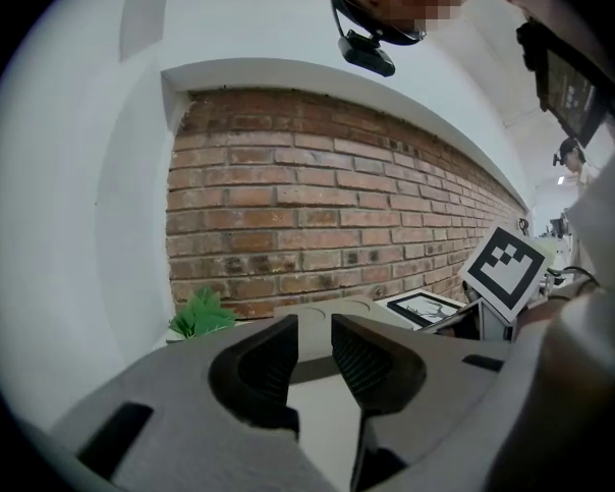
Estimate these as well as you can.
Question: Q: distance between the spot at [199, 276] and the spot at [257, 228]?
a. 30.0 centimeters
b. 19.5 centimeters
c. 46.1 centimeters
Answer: b

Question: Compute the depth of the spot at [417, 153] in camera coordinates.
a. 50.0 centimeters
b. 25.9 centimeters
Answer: a

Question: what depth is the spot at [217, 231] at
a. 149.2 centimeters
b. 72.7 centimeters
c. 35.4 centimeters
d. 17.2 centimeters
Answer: c

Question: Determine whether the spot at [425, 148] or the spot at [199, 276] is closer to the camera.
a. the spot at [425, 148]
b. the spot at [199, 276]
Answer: b

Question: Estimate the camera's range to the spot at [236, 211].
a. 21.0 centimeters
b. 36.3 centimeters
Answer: b

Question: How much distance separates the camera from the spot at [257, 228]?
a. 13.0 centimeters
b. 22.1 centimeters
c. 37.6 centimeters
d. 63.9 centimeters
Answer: c

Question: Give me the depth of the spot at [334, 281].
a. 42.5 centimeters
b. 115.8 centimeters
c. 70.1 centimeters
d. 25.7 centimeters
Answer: a

